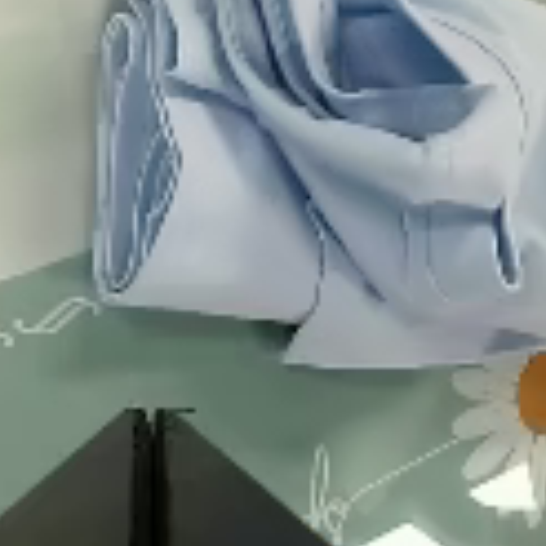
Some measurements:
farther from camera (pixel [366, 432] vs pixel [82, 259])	pixel [366, 432]
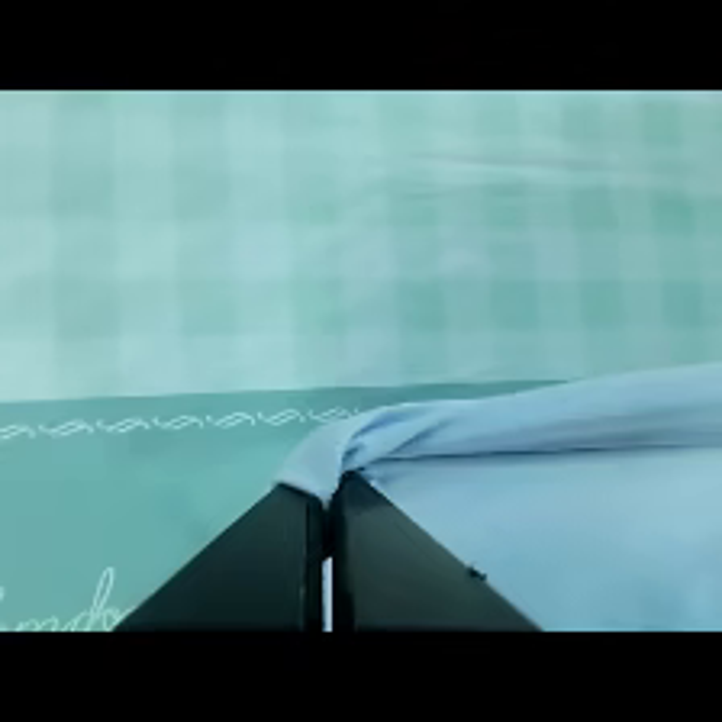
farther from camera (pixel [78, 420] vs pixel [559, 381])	pixel [559, 381]
